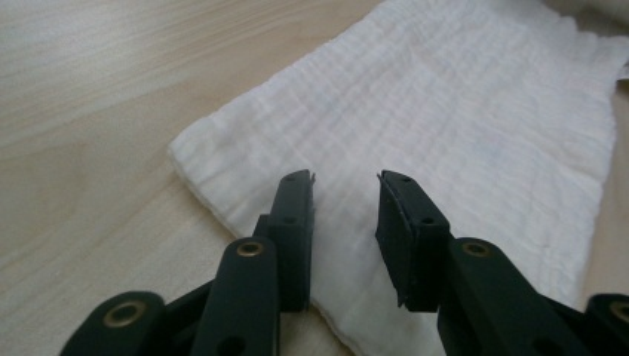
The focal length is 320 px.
distance from camera to the point at (439,223) = 7 centimetres
camera proximity the point at (169,49) vs the point at (506,249) = The point at (506,249)
line length the point at (169,49) to the point at (607,175) = 22 centimetres
depth reading for the point at (43,95) = 12 centimetres
farther-by the point at (374,165) vs the point at (325,278) = 3 centimetres
range the point at (374,165) to the point at (325,278) = 5 centimetres
distance from camera to the point at (607,175) = 16 centimetres
the point at (506,249) → the point at (439,223) length = 5 centimetres
